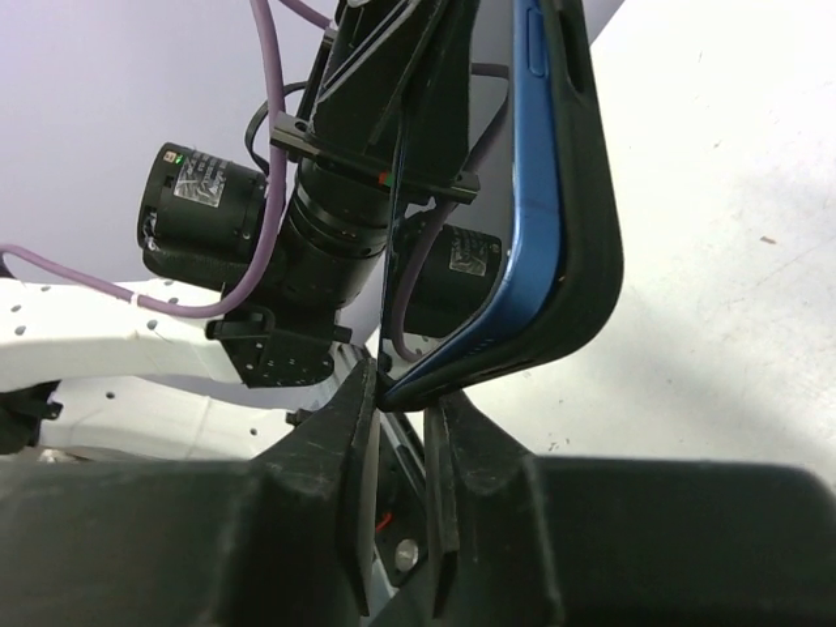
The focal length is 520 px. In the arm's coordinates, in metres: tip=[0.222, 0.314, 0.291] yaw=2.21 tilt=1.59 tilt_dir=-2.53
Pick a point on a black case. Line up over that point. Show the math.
Black case: pixel (576, 312)
Spot straight below the gripper: (763, 573)
Error right in the image ≈ 0.065 m, ignoring height (the point only appears left of the landing spot because of the viewpoint)
Error up in the image ≈ -0.031 m, ignoring height (the point only appears above the landing spot because of the viewpoint)
Image right, in the arm's axes = (cos(yaw), sin(yaw)) = (cos(2.21), sin(2.21)) = (-0.597, 0.803)
Image up, in the arm's axes = (-sin(yaw), cos(yaw)) = (-0.803, -0.597)
Move = error right × image right + error up × image up = 0.065 × (-0.597, 0.803) + (-0.031) × (-0.803, -0.597) = (-0.014, 0.071) m
Target = tip + move = (0.222, 0.314) + (-0.014, 0.071) = (0.208, 0.385) m
Length of the move = √((-0.014)² + 0.071²) = 0.072 m
Lined up already (within 0.02 m)? 0.072 ≥ 0.02, so no
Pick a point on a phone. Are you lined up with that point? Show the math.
Phone: pixel (517, 286)
Spot straight below the gripper: (763, 573)
Error right in the image ≈ 0.060 m, ignoring height (the point only appears left of the landing spot because of the viewpoint)
Error up in the image ≈ -0.028 m, ignoring height (the point only appears above the landing spot because of the viewpoint)
Image right, in the arm's axes = (cos(yaw), sin(yaw)) = (cos(2.21), sin(2.21)) = (-0.597, 0.803)
Image up, in the arm's axes = (-sin(yaw), cos(yaw)) = (-0.803, -0.597)
Move = error right × image right + error up × image up = 0.060 × (-0.597, 0.803) + (-0.028) × (-0.803, -0.597) = (-0.013, 0.065) m
Target = tip + move = (0.222, 0.314) + (-0.013, 0.065) = (0.209, 0.379) m
Length of the move = √((-0.013)² + 0.065²) = 0.066 m
Lined up (within 0.02 m)? 0.066 ≥ 0.02, so no
